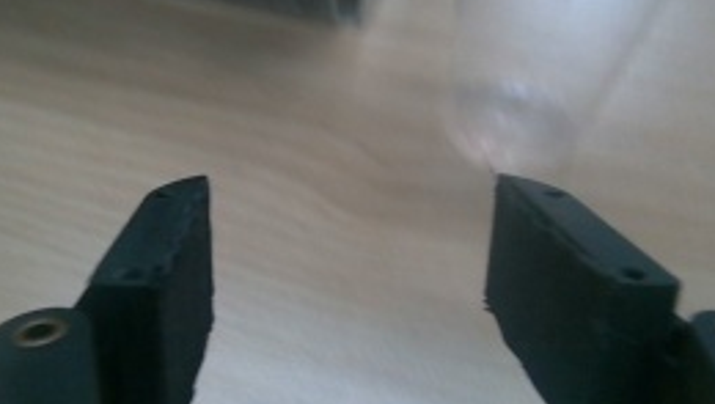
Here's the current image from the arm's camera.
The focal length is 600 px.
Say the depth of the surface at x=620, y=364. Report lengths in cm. 7.5 centimeters
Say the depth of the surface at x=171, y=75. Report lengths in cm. 23.7 centimeters
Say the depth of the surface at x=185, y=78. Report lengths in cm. 23.6 centimeters
